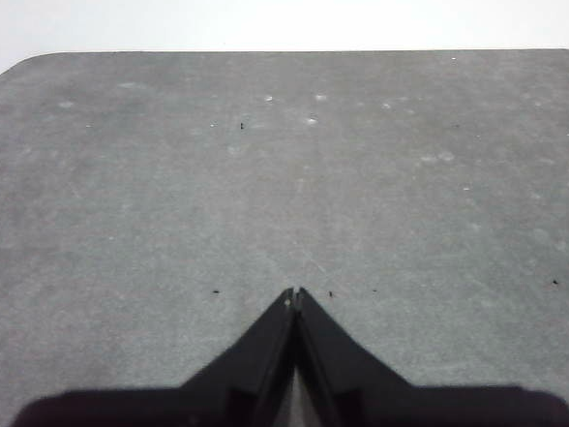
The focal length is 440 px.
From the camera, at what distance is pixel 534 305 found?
10.52 inches

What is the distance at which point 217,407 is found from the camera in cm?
5.4

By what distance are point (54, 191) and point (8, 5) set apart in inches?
18.00

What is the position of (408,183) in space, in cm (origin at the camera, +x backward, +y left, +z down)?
(-38.1, -10.8, -2.6)

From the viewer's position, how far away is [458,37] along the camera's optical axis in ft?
2.282

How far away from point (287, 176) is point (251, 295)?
0.475ft

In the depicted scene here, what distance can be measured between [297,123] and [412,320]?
285mm

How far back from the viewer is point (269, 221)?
34.1 cm

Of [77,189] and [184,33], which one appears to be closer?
[77,189]

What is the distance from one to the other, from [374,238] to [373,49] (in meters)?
0.481

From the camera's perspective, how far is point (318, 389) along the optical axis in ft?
0.282

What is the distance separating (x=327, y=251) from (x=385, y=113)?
0.830 feet

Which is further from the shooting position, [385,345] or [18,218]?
[18,218]

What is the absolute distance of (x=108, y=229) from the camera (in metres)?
0.334

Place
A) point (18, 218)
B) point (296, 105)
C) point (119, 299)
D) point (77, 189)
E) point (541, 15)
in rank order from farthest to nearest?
point (541, 15), point (296, 105), point (77, 189), point (18, 218), point (119, 299)

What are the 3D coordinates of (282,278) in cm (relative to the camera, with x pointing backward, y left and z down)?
(-29.0, 0.2, 4.3)

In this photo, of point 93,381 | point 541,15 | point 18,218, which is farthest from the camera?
point 541,15

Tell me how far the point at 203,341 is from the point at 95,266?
0.104 meters

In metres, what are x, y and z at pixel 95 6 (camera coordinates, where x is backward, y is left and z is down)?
(-0.663, 0.281, -0.308)

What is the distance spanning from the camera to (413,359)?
0.238 meters

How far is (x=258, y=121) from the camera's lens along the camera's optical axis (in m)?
0.491

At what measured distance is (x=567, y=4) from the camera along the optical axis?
2.182ft

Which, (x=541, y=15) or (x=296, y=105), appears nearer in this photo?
(x=296, y=105)
